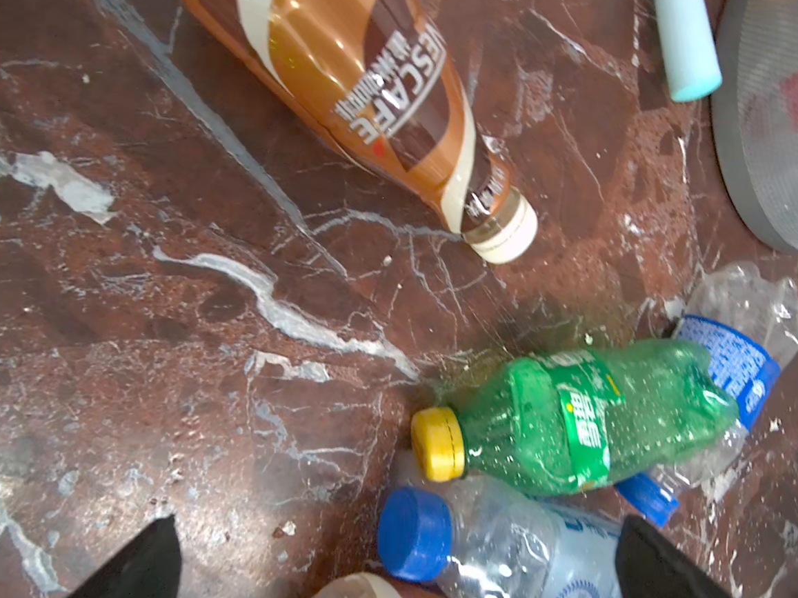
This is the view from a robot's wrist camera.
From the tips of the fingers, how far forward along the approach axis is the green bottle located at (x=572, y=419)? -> 3.8 inches
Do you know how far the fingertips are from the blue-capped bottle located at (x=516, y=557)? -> 5.0 inches
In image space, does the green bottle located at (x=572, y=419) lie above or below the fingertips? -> above
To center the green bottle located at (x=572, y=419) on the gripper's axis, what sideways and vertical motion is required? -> right 3.1 inches; down 2.2 inches
